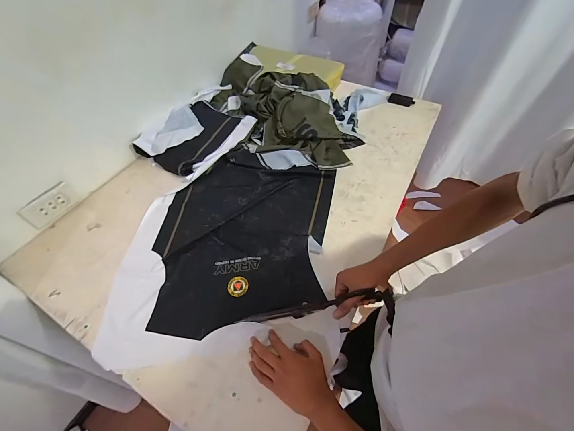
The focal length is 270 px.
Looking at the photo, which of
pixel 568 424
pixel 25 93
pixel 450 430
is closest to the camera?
pixel 568 424

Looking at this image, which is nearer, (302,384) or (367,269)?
(302,384)

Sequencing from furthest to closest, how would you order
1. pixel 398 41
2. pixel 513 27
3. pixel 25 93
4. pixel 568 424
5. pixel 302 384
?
1. pixel 398 41
2. pixel 513 27
3. pixel 25 93
4. pixel 302 384
5. pixel 568 424

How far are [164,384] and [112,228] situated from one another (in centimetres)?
42.5

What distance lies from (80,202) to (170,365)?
1.798ft

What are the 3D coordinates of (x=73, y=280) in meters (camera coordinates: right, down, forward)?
(-0.501, 0.153, 0.624)

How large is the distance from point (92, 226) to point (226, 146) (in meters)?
0.44

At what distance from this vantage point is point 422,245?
18.37 inches

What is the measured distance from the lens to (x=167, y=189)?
785 mm

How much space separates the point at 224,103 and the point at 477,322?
0.97m

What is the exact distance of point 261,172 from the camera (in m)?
0.81

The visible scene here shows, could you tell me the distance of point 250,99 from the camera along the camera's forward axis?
0.97 m

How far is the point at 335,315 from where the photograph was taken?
0.48m

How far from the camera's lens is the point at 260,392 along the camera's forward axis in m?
0.48

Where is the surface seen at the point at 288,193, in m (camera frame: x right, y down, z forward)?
(0.004, -0.063, 0.760)

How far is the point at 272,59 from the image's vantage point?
3.408 ft

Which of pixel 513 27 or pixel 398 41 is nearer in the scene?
pixel 513 27

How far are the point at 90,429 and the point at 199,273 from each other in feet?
3.56

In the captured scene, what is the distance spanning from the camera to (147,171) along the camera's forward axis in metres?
0.83

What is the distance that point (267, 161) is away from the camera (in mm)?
824

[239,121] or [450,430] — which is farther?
[239,121]

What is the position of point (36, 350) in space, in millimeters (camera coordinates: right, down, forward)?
(-642, 346, 682)

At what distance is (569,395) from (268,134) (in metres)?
0.83
